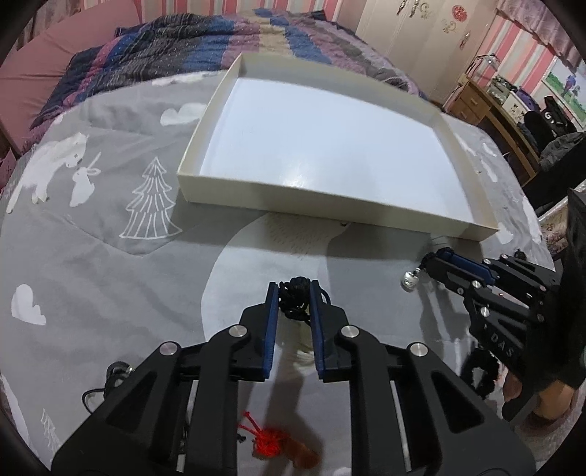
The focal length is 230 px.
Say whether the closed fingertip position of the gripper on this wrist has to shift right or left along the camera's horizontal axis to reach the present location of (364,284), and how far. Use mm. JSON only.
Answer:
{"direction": "right", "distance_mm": 54}

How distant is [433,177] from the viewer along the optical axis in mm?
242

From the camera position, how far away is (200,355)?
64 millimetres

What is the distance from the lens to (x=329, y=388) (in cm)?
12.4

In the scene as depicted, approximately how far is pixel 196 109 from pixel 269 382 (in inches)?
10.50

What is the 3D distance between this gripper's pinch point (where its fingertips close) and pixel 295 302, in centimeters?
0.7

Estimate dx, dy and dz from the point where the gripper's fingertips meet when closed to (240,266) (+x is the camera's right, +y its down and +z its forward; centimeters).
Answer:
(-3.5, -1.3, 2.0)

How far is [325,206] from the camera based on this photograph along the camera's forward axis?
0.531ft

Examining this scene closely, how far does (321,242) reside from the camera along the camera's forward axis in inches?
6.72

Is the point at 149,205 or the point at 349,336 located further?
the point at 149,205

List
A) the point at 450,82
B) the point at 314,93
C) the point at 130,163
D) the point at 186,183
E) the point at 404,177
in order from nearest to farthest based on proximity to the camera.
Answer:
the point at 186,183 → the point at 130,163 → the point at 404,177 → the point at 314,93 → the point at 450,82

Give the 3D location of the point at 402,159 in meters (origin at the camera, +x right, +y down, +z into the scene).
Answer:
(0.133, -0.090, 0.240)

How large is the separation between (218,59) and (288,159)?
2.871 feet

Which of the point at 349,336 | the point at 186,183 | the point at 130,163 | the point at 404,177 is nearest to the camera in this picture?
the point at 349,336

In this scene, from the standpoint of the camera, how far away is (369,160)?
22.4 centimetres

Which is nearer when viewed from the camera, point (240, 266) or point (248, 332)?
point (248, 332)

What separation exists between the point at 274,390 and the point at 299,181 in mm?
162

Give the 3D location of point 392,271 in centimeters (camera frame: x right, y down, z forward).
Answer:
(8.1, 3.1, 17.2)

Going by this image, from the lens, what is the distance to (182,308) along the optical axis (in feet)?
0.43

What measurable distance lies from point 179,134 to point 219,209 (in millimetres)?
103

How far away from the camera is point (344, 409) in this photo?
0.388 feet

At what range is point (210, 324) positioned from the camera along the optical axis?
13.0cm

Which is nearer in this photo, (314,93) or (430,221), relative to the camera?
(430,221)

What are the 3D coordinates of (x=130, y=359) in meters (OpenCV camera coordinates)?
(-0.108, 0.083, 0.104)

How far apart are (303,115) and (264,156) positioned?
85 mm

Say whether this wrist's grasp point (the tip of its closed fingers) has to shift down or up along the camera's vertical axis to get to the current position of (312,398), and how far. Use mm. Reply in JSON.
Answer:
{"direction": "down", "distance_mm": 74}

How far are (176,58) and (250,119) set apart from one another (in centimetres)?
93.4
